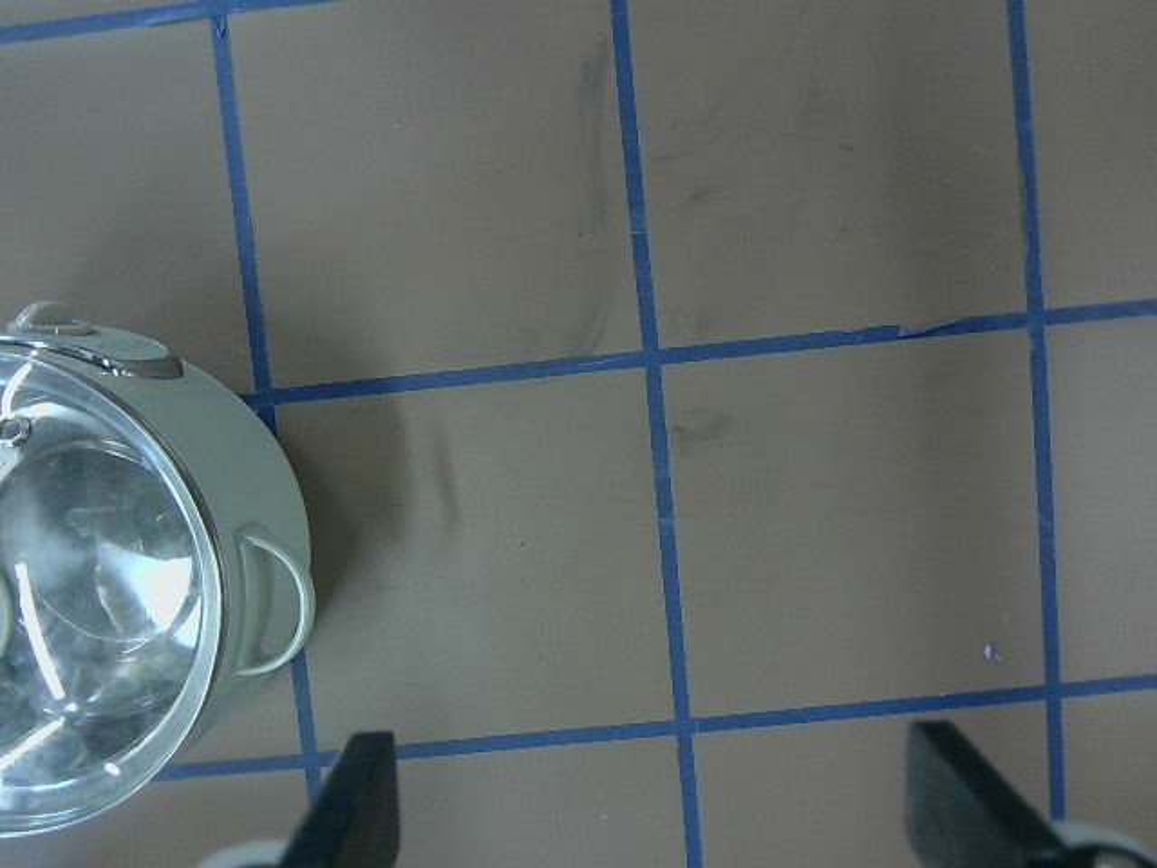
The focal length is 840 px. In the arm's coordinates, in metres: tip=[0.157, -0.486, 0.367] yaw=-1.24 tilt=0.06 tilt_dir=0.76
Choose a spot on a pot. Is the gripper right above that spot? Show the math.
Pot: pixel (158, 588)
Where the gripper would land: (618, 503)
Error right in the image: about -0.269 m
Error up in the image: about -0.042 m
Image right, in the arm's axes = (cos(yaw), sin(yaw)) = (cos(-1.24), sin(-1.24)) = (0.325, -0.946)
Image up, in the arm's axes = (-sin(yaw), cos(yaw)) = (0.946, 0.325)
Move = error right * image right + error up * image up = -0.269 * (0.325, -0.946) + (-0.042) * (0.946, 0.325) = (-0.127, 0.241) m
New position = tip + move = (0.157, -0.486) + (-0.127, 0.241) = (0.030, -0.245) m
Distance to move = sqrt((-0.127)^2 + 0.241^2) = 0.272 m
Lined up (within 0.02 m)? 0.272 >= 0.02, so no
